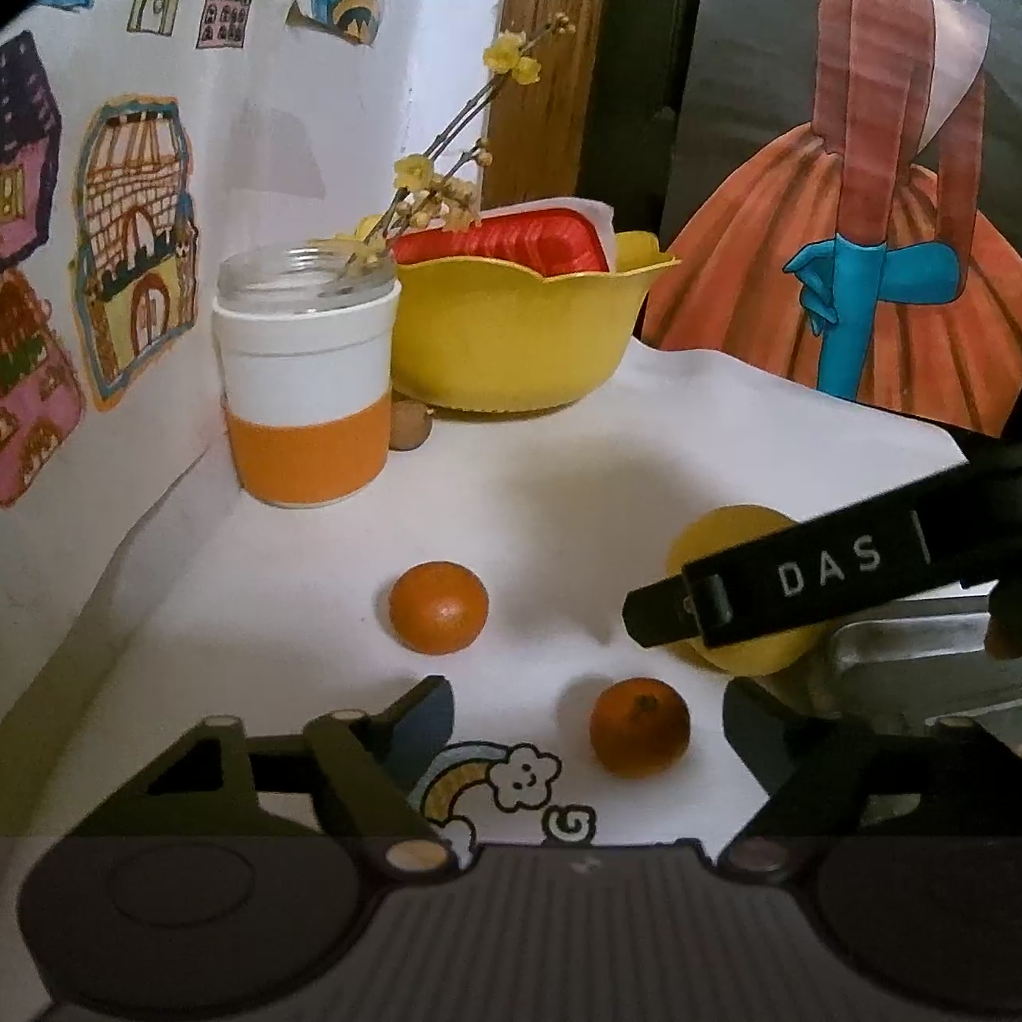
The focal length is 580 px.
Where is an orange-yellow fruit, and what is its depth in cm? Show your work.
Position in the image: (440, 604)
Edge pixels: (389, 608), (488, 608)
Size in pixels = 488 - 389 = 99 px
Real size ≈ 3.2 cm
Distance from the camera = focal length * real size / size in pixels = 580 * 3.2 / 99 = 18.7 cm
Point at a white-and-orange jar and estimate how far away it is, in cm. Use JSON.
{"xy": [305, 317], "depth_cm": 18.5}
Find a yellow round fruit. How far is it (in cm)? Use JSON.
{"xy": [729, 527], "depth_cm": 18.8}
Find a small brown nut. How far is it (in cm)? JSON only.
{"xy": [409, 417], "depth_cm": 28.0}
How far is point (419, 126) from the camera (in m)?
0.36
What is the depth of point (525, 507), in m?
0.27
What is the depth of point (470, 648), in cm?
19.3
